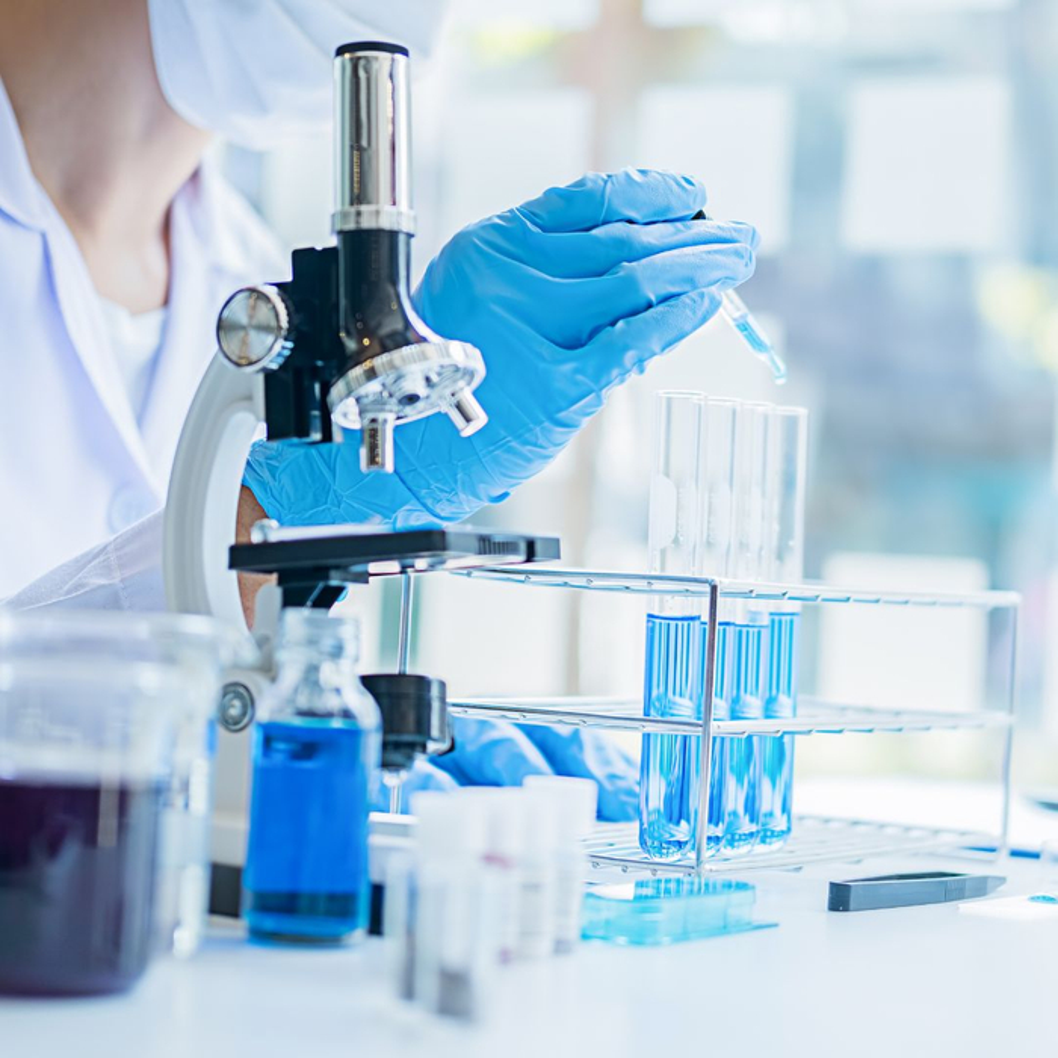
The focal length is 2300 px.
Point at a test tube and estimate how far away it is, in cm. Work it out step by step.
Position in the image: (671, 632)
Endpoints: (667, 859), (680, 392)
Size in the image = √((680 - 667)² + (859 - 392)²) = 467 px
Actual size ≈ 15.9 cm
Depth = focal length × actual size / size in the image = 2300 × 15.9 / 467 = 78.3 cm
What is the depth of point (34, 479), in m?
1.078
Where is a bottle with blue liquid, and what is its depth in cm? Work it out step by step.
Position in the image: (313, 788)
Endpoints: (304, 942), (322, 612)
Size in the image = √((322 - 304)² + (942 - 612)²) = 330 px
Actual size ≈ 9.0 cm
Depth = focal length × actual size / size in the image = 2300 × 9.0 / 330 = 62.7 cm
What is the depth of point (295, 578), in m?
0.677
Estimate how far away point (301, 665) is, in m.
0.626
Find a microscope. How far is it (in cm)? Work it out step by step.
Position in the image: (327, 398)
Endpoints: (236, 863), (375, 41)
Size in the image = √((375 - 236)² + (863 - 41)²) = 834 px
Actual size ≈ 24.2 cm
Depth = focal length × actual size / size in the image = 2300 × 24.2 / 834 = 66.7 cm
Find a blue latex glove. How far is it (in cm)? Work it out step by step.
Position in the image: (531, 342)
Endpoints: (286, 523), (703, 197)
Size in the image = √((703 - 286)² + (523 - 197)²) = 529 px
Actual size ≈ 18.1 cm
Depth = focal length × actual size / size in the image = 2300 × 18.1 / 529 = 78.7 cm
